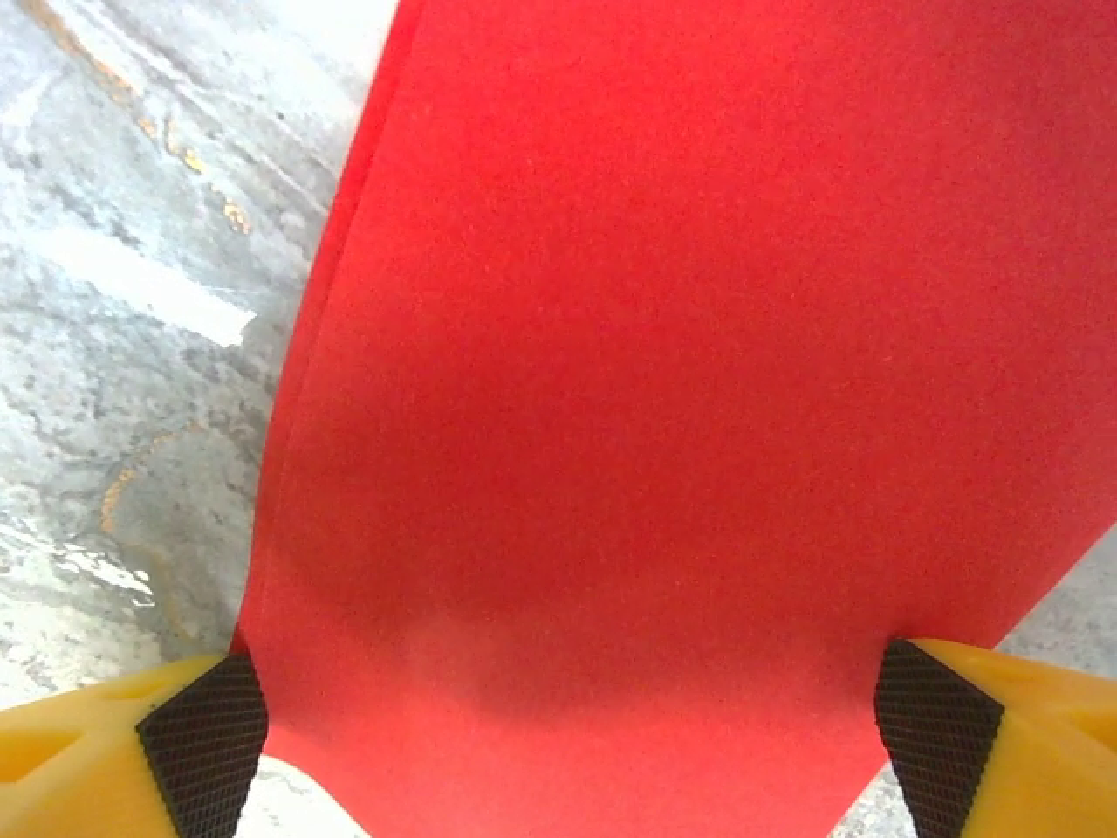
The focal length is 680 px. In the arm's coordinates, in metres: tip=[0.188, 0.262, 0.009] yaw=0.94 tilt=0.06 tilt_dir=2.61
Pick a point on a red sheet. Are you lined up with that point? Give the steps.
Red sheet: at (695, 388)
Spot straight below the gripper: (568, 677)
Gap right in the picture ≈ 0.015 m
Gap up in the picture ≈ 0.042 m
Picture right, in the arm's axes = (cos(yaw), sin(yaw)) = (cos(0.94), sin(0.94)) = (0.590, 0.808)
Picture up, in the arm's axes = (-sin(yaw), cos(yaw)) = (-0.808, 0.590)
Move = gap right × picture right + gap up × picture up = 0.015 × (0.590, 0.808) + 0.042 × (-0.808, 0.590) = (-0.025, 0.037) m
Goal = tip + move = (0.188, 0.262) + (-0.025, 0.037) = (0.163, 0.299) m
Length of the move = √((-0.025)² + 0.037²) = 0.045 m
Lined up (within 0.02 m)? 0.045 ≥ 0.02, so no
